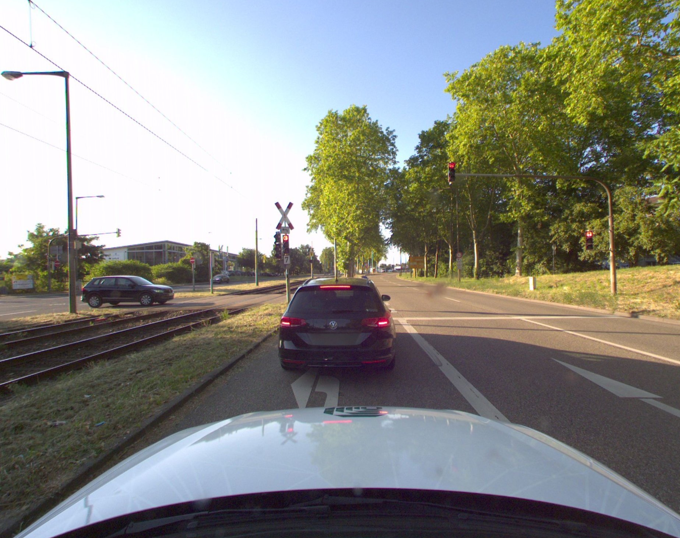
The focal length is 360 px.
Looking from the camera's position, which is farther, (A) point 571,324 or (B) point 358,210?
(B) point 358,210

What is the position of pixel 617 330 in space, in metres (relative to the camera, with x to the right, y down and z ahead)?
(7.01, 1.52, 8.81)

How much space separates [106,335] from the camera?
936cm

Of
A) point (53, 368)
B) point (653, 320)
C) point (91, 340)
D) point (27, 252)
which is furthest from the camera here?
point (27, 252)

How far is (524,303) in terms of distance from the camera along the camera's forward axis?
1664 cm

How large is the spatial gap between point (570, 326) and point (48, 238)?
4645 centimetres

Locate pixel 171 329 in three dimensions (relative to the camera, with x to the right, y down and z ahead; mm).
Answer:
(-5102, 1827, 10988)

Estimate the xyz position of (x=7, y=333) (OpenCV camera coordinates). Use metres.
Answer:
(-9.87, 1.90, 10.88)

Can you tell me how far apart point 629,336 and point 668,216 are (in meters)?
22.3

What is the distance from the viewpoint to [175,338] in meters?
9.23

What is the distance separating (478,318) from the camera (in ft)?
36.9

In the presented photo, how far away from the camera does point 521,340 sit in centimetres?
767

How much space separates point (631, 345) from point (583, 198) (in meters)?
30.0

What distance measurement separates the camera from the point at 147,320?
44.5 feet

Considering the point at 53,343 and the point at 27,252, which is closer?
the point at 53,343

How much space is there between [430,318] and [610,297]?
736 cm

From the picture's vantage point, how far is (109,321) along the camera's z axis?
45.1 feet

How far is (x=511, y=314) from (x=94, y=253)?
42.9 m

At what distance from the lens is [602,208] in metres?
32.3

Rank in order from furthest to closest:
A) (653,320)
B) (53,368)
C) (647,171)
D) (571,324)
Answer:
(647,171), (653,320), (571,324), (53,368)

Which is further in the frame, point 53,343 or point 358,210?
point 358,210

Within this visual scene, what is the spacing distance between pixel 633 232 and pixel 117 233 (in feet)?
143

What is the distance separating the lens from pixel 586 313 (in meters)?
12.4
